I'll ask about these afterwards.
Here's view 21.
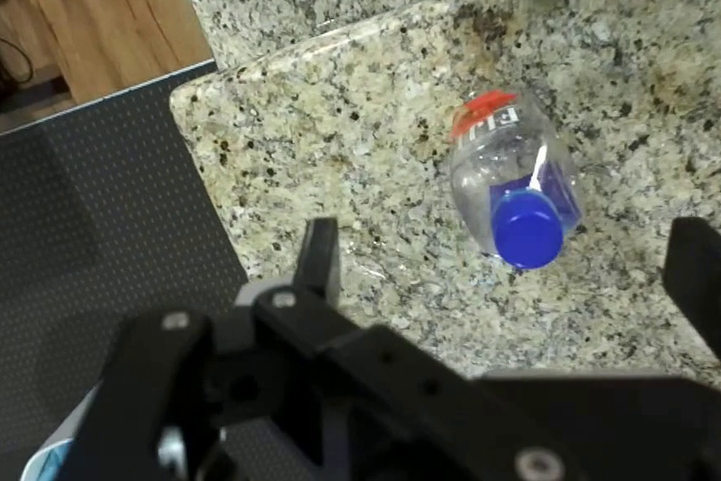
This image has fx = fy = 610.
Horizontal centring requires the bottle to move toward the left.
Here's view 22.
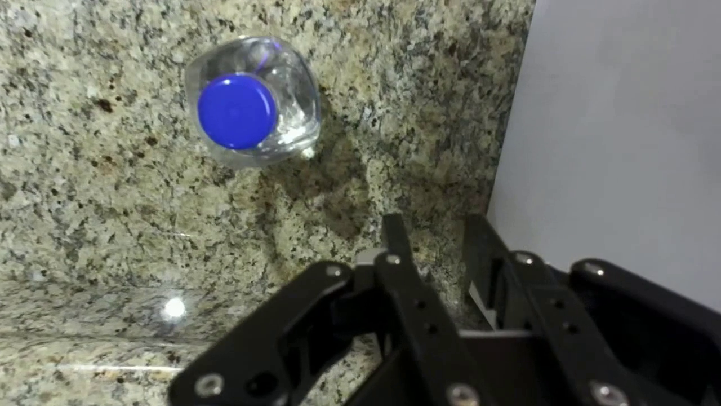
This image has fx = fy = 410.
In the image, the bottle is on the left.
